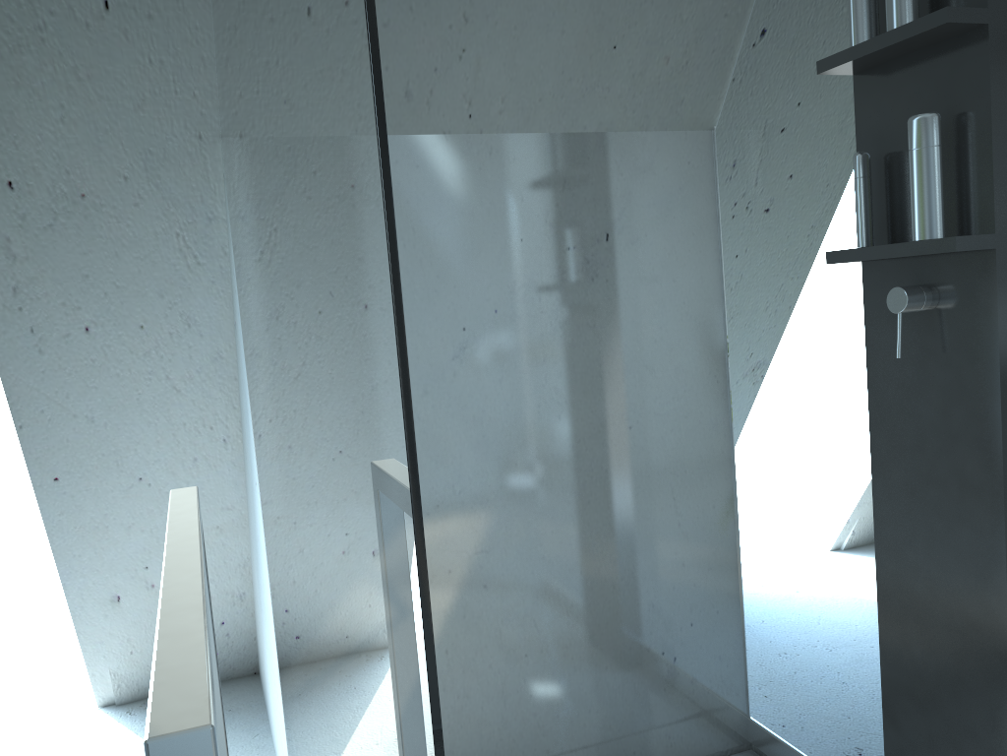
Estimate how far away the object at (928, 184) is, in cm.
122.9
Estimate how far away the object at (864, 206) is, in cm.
134.5
